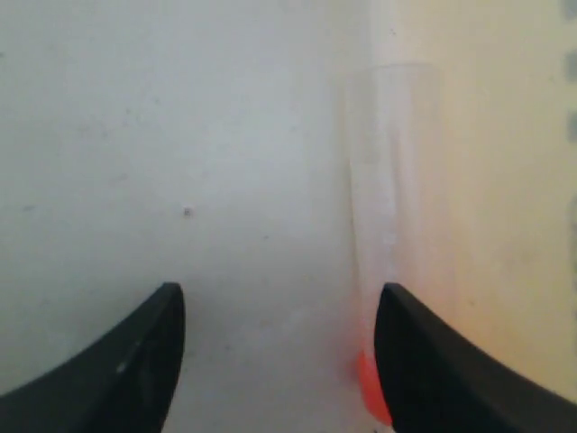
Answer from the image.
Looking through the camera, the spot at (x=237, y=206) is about 0.128 m away.
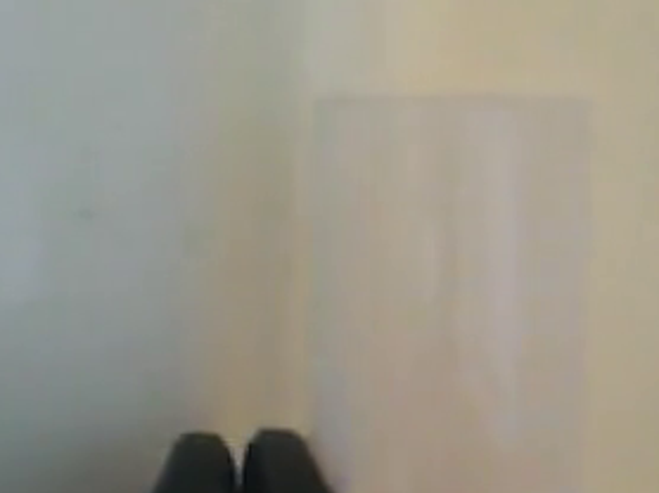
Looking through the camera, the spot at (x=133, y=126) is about 0.120 m away.
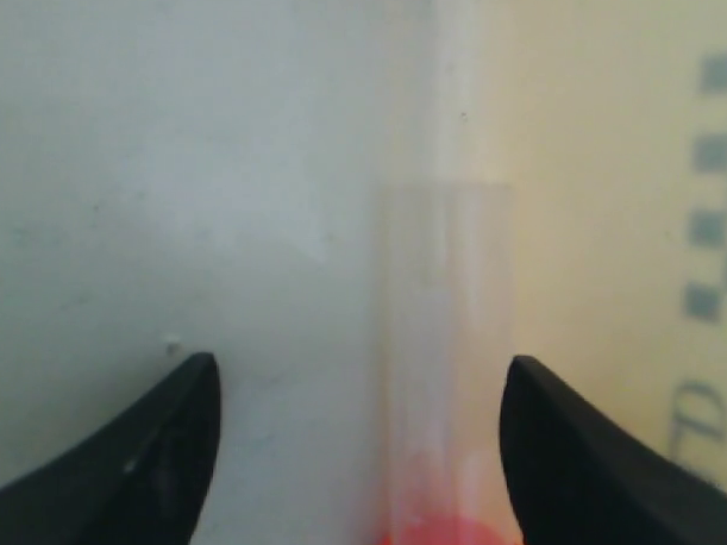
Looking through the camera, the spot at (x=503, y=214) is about 0.140 m away.
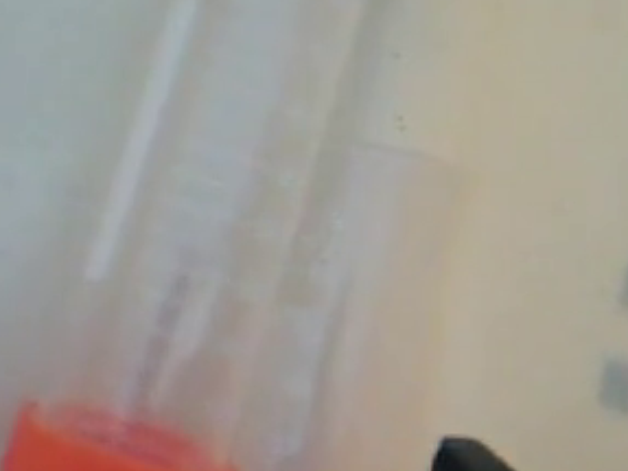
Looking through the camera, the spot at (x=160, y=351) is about 0.168 m away.
